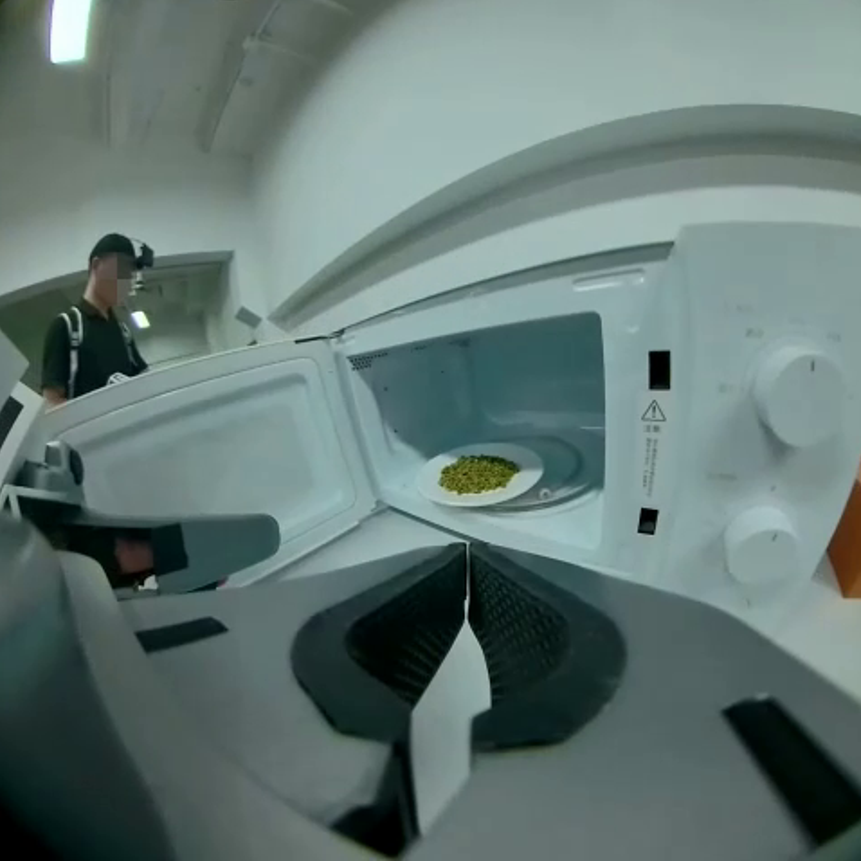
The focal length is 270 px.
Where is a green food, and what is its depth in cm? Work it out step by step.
Location: (478, 472)
Edge pixels: (440, 475), (514, 475)
Apparent size = 514 - 440 = 74 px
Real size: about 8.8 cm
Depth = focal length * real size / apparent size = 270 * 8.8 / 74 = 32.1 cm
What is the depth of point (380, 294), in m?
1.282
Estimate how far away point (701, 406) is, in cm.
10.2
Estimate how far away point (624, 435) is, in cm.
15.7
